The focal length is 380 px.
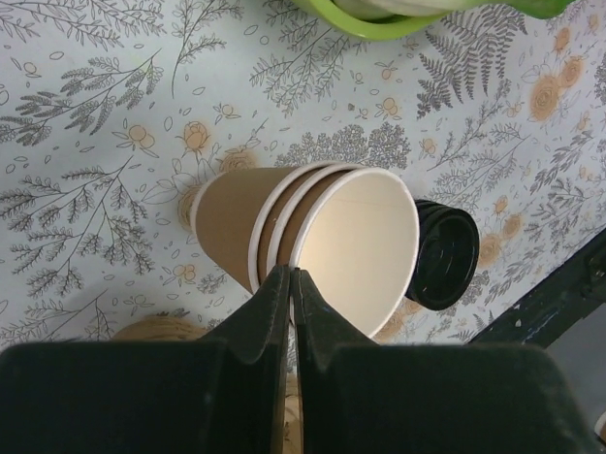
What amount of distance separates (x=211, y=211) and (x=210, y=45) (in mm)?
125

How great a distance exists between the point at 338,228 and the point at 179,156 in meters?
0.133

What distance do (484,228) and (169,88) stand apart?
1.153 feet

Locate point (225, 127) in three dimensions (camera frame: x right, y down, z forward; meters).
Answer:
(-0.057, -0.072, 0.276)

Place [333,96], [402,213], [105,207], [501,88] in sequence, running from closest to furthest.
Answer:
1. [402,213]
2. [105,207]
3. [333,96]
4. [501,88]

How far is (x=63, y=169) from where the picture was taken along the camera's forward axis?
0.242 meters

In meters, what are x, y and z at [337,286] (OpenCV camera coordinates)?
(0.019, 0.033, 0.209)

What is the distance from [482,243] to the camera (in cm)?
43.2

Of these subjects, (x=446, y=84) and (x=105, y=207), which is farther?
(x=446, y=84)

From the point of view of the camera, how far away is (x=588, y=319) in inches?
23.32

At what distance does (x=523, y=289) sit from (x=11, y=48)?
0.562 metres

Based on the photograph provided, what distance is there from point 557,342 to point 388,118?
0.479 m

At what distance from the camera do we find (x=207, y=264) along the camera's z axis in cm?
30.5

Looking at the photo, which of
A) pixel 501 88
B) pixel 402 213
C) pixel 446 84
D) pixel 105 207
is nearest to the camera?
pixel 402 213

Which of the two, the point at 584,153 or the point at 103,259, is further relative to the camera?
the point at 584,153

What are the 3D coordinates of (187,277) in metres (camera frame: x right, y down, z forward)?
(-0.092, 0.041, 0.301)

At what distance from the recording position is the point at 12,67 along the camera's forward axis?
0.708 ft

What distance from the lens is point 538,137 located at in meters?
0.414

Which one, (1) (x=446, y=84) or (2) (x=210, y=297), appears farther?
(1) (x=446, y=84)

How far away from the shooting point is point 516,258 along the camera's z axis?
0.466 meters

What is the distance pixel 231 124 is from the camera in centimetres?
27.7

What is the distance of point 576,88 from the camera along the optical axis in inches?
16.33

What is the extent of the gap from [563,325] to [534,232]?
0.203 metres
